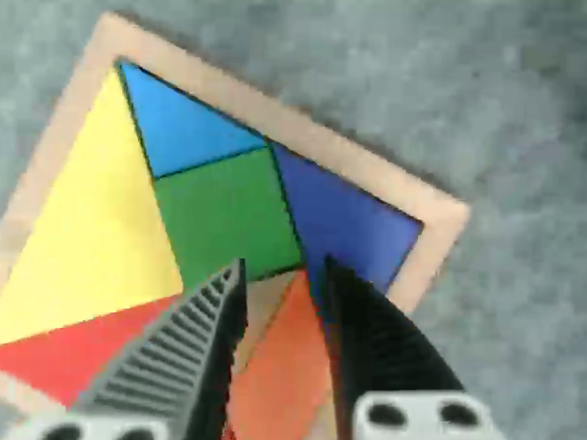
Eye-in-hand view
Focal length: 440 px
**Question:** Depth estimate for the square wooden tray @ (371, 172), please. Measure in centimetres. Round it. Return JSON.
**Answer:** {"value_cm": 13}

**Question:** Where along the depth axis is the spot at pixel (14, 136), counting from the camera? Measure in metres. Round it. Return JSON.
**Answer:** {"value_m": 0.14}

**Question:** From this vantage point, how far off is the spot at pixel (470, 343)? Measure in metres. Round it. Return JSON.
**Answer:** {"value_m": 0.14}

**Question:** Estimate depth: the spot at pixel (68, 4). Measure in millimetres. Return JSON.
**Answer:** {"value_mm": 128}

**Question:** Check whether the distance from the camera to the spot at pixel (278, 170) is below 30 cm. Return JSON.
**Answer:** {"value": true}

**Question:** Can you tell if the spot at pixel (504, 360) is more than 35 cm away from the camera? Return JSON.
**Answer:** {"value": false}

